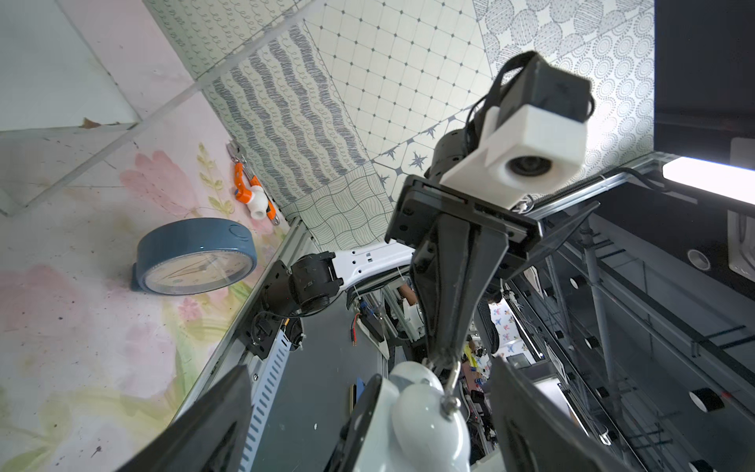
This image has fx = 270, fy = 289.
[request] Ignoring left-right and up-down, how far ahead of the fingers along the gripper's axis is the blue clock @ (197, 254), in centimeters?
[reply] 18.0cm more.
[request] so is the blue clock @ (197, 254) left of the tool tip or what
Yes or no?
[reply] Yes.
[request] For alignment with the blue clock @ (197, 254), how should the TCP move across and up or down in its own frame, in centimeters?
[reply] It's 18.6cm to the left and 6.2cm down.
